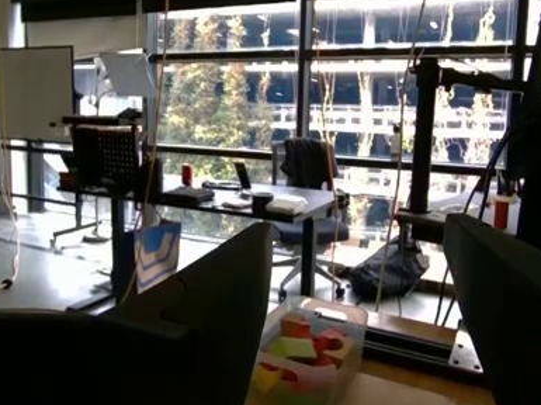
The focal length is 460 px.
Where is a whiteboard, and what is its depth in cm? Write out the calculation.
Position in the image: (30, 86)
Edge pixels: (30, 48), (30, 139)
Apparent size = 139 − 48 = 91 px
Real size ≈ 72.5 cm
Depth = focal length × real size ÷ apparent size = 460 × 72.5 ÷ 91 = 366.5 cm
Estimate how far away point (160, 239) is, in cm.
319.4
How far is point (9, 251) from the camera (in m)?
3.845
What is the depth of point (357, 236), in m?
3.482
